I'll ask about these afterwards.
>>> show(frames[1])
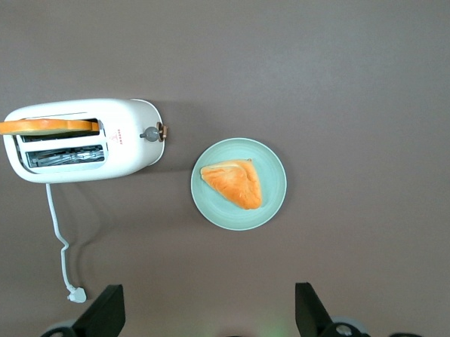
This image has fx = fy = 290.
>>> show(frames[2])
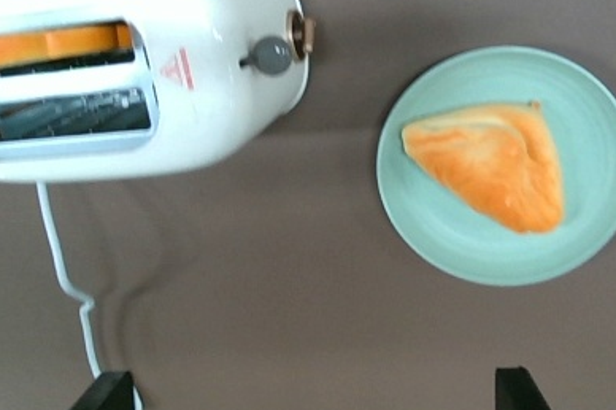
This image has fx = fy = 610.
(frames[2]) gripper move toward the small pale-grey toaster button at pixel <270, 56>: 44 millimeters to the left, 84 millimeters up, 218 millimeters forward
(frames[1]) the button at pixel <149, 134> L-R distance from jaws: 123 millimeters to the left
